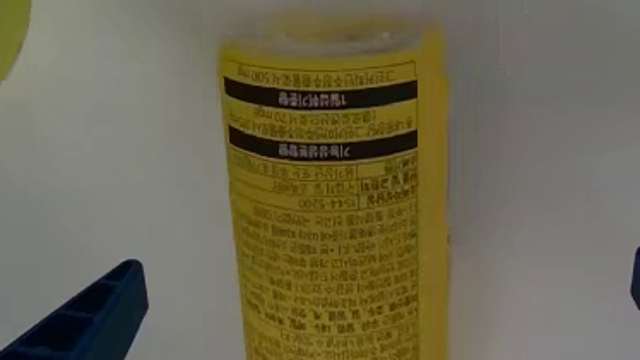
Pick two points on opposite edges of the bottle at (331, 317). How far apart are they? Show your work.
Real size ~ 5.7 cm
Opposite edges: (243, 324), (445, 310)
Apparent size = sqrt((445 - 243)**2 + (324 - 310)**2) = 202 px
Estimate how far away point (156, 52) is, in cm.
24.5
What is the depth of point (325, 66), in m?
0.154
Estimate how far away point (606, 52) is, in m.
0.191
